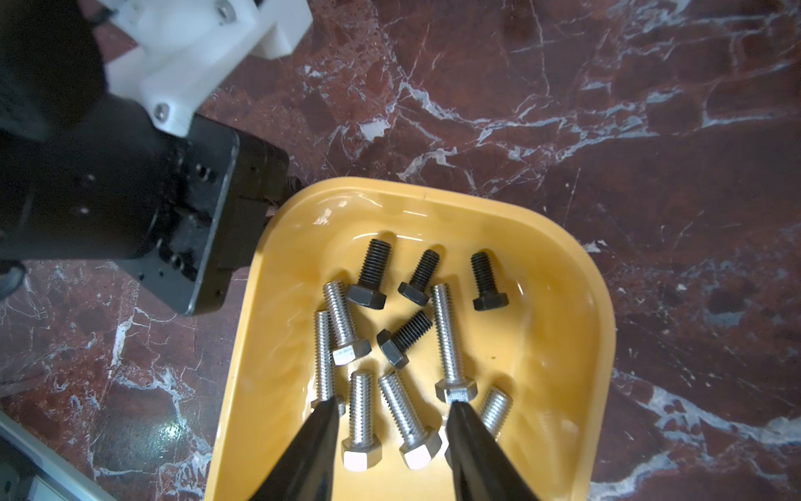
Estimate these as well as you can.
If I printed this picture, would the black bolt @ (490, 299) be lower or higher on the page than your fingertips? In the picture, the black bolt @ (490, 299) appears higher than the fingertips.
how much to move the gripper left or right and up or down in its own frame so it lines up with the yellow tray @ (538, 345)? You'd move 8.3 centimetres right and 2.8 centimetres down.
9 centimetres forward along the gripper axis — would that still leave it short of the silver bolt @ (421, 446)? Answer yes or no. no
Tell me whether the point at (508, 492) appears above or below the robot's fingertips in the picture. In the picture, the point at (508, 492) is below the robot's fingertips.
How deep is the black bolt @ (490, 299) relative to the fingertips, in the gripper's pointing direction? Approximately 7.3 centimetres.
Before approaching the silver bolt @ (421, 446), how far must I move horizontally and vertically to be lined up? Shift it 1.7 centimetres right and 7.9 centimetres down.
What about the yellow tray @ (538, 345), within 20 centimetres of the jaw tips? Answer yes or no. yes
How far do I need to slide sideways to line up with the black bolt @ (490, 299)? 5.7 centimetres right, roughly.
